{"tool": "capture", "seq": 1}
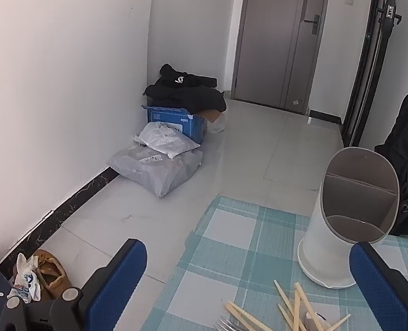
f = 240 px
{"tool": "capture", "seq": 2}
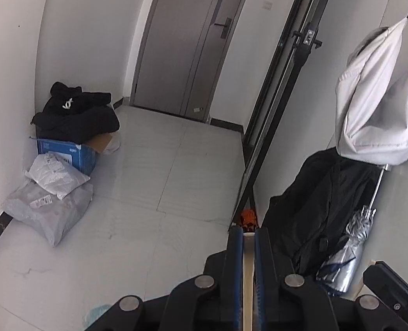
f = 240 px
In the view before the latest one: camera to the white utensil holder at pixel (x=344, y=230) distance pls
24.8 cm

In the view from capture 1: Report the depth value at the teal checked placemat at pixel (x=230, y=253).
34.5 cm

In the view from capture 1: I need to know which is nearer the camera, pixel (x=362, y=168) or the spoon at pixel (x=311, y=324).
The spoon at pixel (x=311, y=324)

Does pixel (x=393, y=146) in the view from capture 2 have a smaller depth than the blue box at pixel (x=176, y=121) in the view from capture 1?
Yes

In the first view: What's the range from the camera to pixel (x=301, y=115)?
240.2 cm

